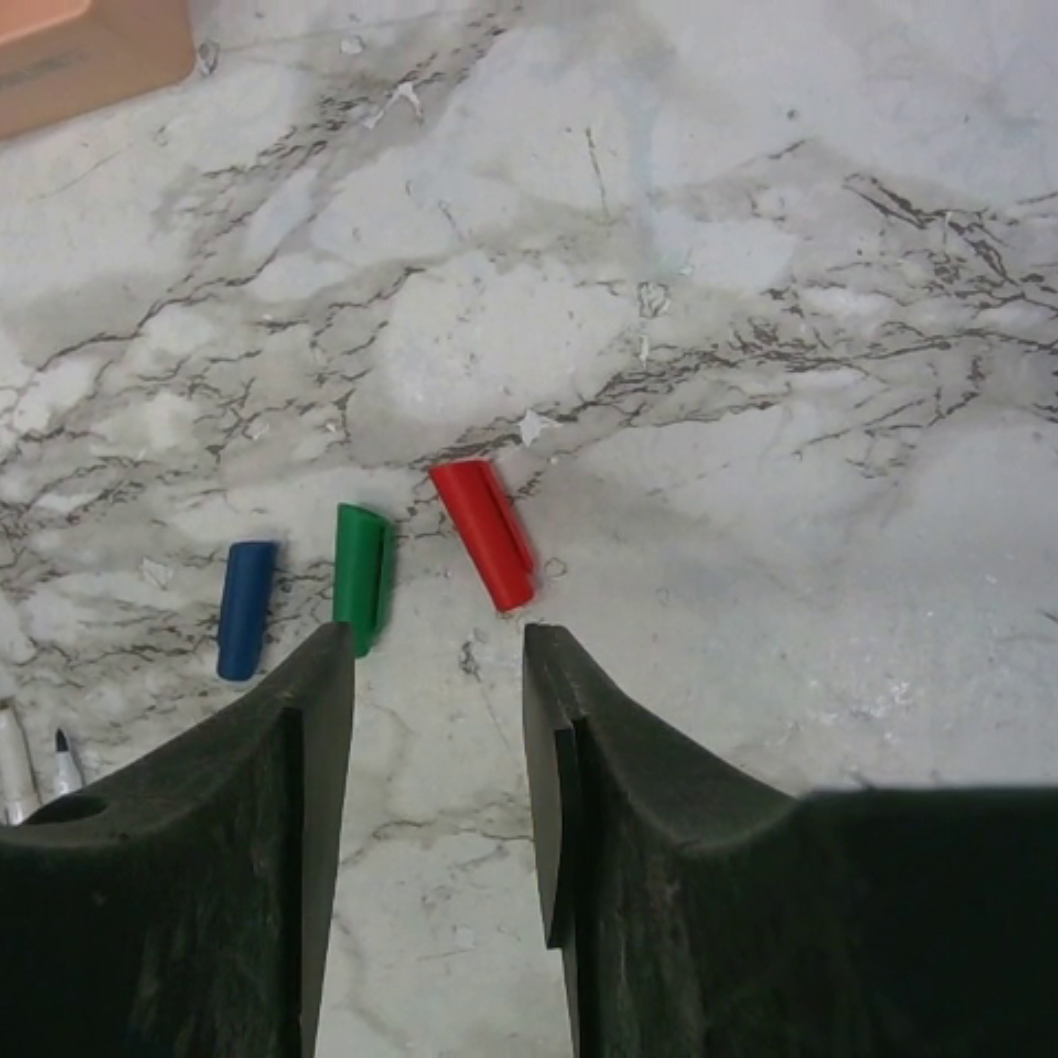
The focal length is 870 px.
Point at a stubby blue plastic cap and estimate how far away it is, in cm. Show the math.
Location: (256, 556)
Edge pixels: (234, 680), (254, 543)
Apparent span = √((254 - 234)² + (680 - 543)²) = 138 px
Physical span ≈ 4.1 cm
Distance = focal length · physical span / apparent span = 870 · 4.1 / 138 = 25.8 cm
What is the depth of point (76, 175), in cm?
24.6
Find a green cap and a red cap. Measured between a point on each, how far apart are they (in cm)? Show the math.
Green cap: at (364, 534), depth ≈ 23.0 cm
Red cap: at (466, 483), depth ≈ 22.1 cm
Gap across the image ≈ 3.0 cm
Depth gap = 23.0 - 22.1 = 0.9 cm
Straight-line distance = √(gap across the image² + depth gap²) = √(3.0² + 0.9²) = 3.1 cm
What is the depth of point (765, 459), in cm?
21.2
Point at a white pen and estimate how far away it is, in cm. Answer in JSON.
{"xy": [16, 772], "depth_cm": 27.7}
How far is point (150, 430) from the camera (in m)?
0.252
